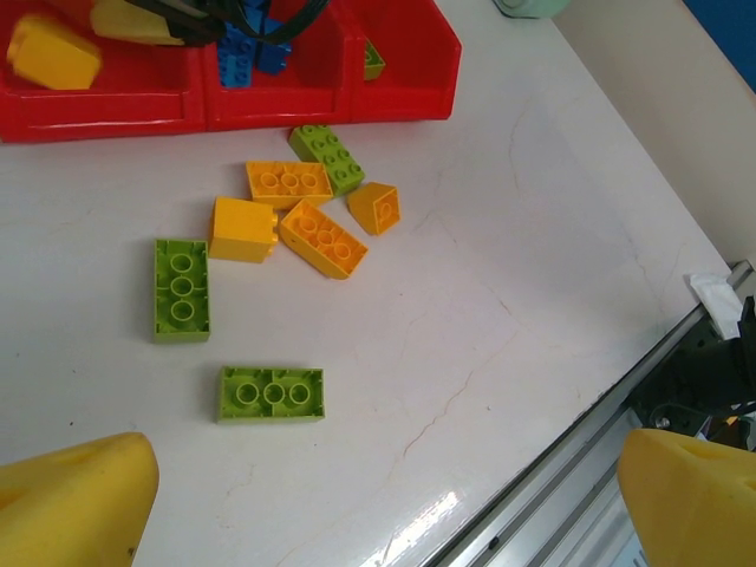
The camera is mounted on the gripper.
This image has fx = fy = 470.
For the part of the shallow red plastic tray located at (145, 91) to be deleted by the crop, which half of the frame should be trimmed off, left or right? Answer: Left.
Cutting away the image from the top down, is the green lego located at (313, 142) gone before the green brick located at (182, 306)? Answer: Yes.
Suppose the green lego located at (313, 142) is moved to where the green brick located at (182, 306) now sits. Which way does it go in the image, right or left? Answer: Left.
If you cut the photo vertically between the green brick located at (182, 306) and the green lego located at (313, 142), would the green lego located at (313, 142) be on the left-hand piece? Answer: No.
